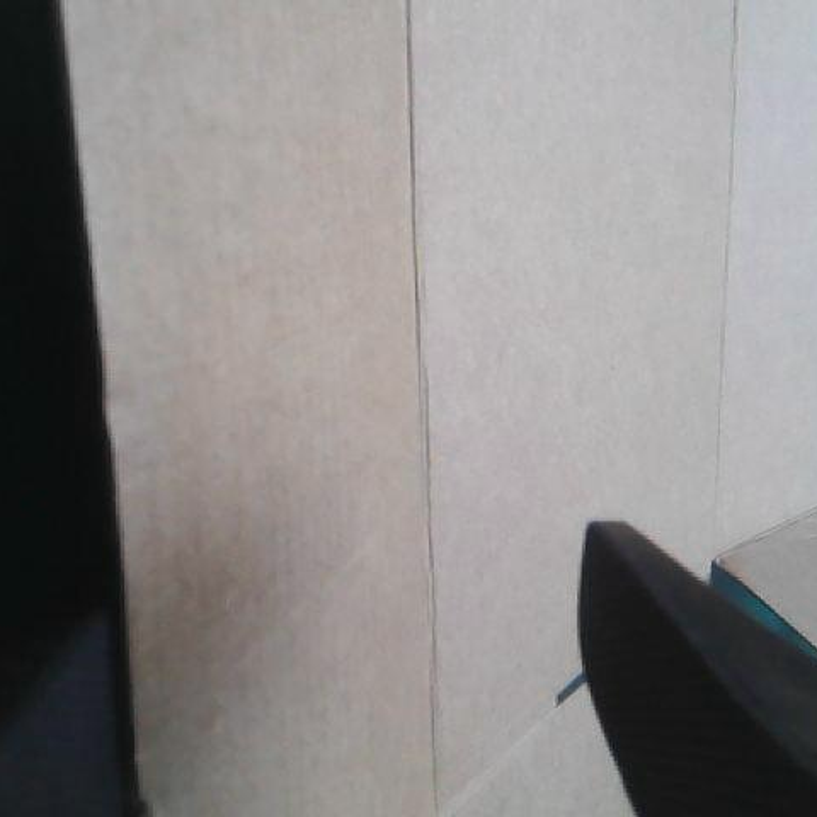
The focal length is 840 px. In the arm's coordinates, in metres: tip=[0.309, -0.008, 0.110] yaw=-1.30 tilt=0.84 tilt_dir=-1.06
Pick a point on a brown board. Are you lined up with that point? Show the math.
Brown board: at (339, 341)
Where the gripper would land if lowered vertically: (227, 531)
Gap right in the picture ~ 0.030 m
Gap up in the picture ~ 0.028 m
Picture right, in the arm's axes = (cos(yaw), sin(yaw)) = (cos(-1.30), sin(-1.30)) = (0.267, -0.964)
Picture up, in the arm's axes = (-sin(yaw), cos(yaw)) = (0.964, 0.267)
Move = gap right * picture right + gap up * picture up = 0.030 * (0.267, -0.964) + 0.028 * (0.964, 0.267) = (0.035, -0.021) m
Goal = tip + move = (0.309, -0.008) + (0.035, -0.021) = (0.344, -0.029) m
Distance to move = sqrt(0.035**2 + (-0.021)**2) = 0.041 m
Lined up (within 0.02 m)? 0.041 >= 0.02, so no
